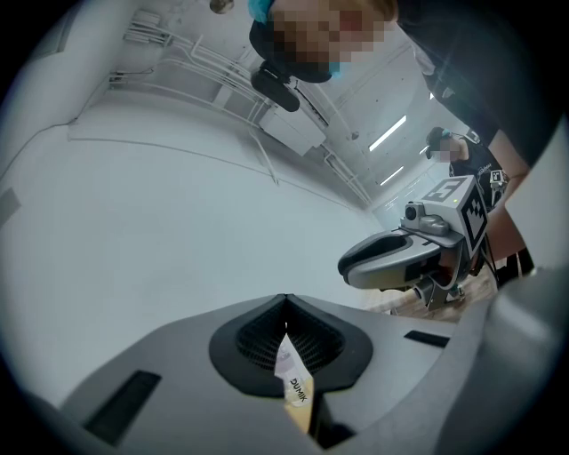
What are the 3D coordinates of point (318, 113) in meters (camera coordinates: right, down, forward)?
(0.486, -1.660, 1.557)

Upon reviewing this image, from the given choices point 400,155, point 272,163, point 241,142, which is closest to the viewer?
point 241,142

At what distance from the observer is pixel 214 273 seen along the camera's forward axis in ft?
1.601

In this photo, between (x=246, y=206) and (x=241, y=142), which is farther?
(x=241, y=142)

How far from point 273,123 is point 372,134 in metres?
2.885

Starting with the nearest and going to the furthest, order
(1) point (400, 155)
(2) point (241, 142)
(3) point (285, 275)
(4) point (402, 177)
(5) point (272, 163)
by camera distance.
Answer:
1. (3) point (285, 275)
2. (2) point (241, 142)
3. (5) point (272, 163)
4. (1) point (400, 155)
5. (4) point (402, 177)

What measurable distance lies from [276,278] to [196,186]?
0.668m

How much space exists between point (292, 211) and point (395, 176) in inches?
282.49

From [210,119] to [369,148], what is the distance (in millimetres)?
3226

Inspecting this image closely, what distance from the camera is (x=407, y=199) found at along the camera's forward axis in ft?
16.696

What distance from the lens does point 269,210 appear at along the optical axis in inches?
38.28

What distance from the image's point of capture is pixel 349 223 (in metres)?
2.384

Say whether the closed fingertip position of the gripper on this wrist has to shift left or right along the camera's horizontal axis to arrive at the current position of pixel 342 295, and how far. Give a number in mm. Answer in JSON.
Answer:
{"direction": "right", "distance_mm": 452}

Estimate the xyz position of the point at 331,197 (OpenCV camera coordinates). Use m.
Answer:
(0.901, -0.595, 2.510)

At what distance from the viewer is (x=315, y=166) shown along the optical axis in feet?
10.220

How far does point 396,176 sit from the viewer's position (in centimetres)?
525.5

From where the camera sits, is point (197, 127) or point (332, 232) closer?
point (197, 127)

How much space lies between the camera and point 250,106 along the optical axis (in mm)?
1390

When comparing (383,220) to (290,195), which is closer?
(290,195)

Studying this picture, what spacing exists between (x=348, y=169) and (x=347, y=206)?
91.2cm

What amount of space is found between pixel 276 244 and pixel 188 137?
108.5 cm

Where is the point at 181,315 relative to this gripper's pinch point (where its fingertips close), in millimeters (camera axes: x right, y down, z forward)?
(-345, 234, 217)

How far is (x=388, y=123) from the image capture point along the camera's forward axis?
2434mm

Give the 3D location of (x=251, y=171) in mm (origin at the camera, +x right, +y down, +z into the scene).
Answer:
(-298, -504, 1111)

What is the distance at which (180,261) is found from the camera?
420 mm

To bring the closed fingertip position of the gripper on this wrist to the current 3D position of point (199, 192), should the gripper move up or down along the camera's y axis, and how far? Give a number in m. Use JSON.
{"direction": "up", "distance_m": 0.248}

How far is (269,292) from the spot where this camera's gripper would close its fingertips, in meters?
0.555
